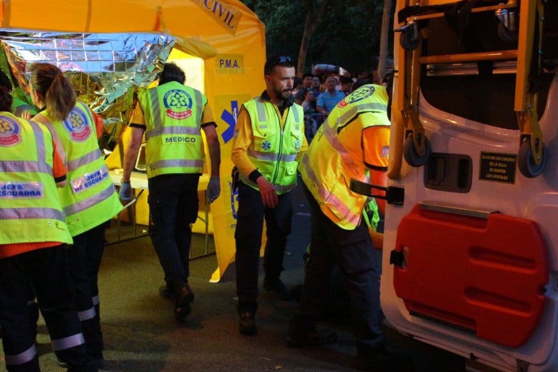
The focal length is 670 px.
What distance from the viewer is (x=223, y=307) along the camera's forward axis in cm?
501

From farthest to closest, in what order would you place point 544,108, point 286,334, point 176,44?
point 176,44 → point 286,334 → point 544,108

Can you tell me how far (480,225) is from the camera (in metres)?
2.69

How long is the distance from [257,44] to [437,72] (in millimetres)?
3878

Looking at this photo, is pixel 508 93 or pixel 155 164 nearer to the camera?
pixel 508 93

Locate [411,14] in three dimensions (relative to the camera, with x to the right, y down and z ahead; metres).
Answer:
(0.55, -0.71, 2.85)

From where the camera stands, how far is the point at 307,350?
4185mm

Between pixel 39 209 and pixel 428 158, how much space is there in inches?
71.7

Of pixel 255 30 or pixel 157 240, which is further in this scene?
pixel 255 30

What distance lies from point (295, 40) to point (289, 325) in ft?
99.5

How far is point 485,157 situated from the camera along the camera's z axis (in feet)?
8.95

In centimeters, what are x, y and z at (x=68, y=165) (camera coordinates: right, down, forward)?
(-115, -11, 363)

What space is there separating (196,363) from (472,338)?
1800mm

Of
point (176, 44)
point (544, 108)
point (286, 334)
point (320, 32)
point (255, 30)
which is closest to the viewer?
point (544, 108)

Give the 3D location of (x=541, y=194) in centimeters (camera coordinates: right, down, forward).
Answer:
(97, 3, 254)

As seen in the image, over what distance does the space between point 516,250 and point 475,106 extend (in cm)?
61

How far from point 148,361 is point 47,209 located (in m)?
1.27

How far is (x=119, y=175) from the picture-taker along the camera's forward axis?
7.03m

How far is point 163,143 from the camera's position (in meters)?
4.77

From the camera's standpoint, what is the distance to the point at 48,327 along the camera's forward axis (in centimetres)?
338

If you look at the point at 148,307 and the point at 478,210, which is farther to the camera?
the point at 148,307

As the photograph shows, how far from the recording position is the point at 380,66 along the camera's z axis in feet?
59.3
